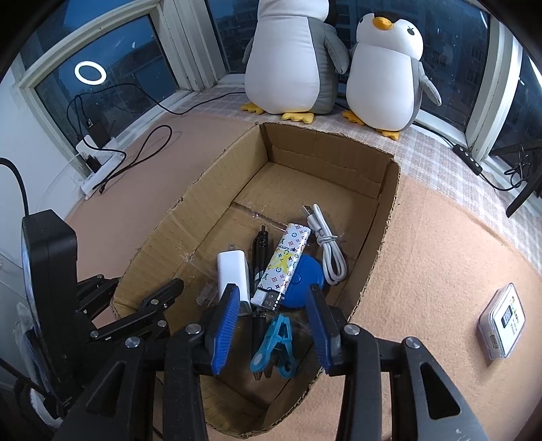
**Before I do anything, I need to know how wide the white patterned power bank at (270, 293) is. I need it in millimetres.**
I'd say 22 mm.

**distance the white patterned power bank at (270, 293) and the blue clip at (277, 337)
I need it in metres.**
It comes to 0.04 m.

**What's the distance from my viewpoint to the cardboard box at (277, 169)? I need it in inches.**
It's 10 in away.

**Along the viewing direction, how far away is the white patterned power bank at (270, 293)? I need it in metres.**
Roughly 0.16 m.

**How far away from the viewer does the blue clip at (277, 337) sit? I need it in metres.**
Its depth is about 0.15 m.

